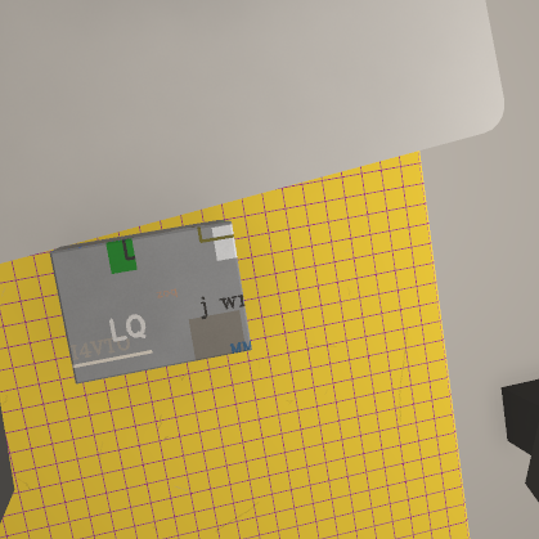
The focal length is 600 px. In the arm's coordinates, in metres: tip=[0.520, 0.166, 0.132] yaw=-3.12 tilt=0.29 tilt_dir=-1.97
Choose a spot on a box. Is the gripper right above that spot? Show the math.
Box: pixel (151, 300)
Going straight down, the gripper lands at: (194, 305)
Gap right in the picture ≈ -0.017 m
Gap up in the picture ≈ 0.003 m
Picture right, in the arm's axes = (cos(yaw), sin(yaw)) = (cos(-3.12), sin(-3.12)) = (-1.000, -0.022)
Picture up, in the arm's axes = (-sin(yaw), cos(yaw)) = (0.022, -1.000)
Move = gap right × picture right + gap up × picture up = -0.017 × (-1.000, -0.022) + 0.003 × (0.022, -1.000) = (0.017, -0.003) m
Target = tip + move = (0.520, 0.166) + (0.017, -0.003) = (0.537, 0.163) m
Length of the move = √(0.017² + (-0.003)²) = 0.017 m
Lined up (within 0.02 m)? 0.017 < 0.02, so yes
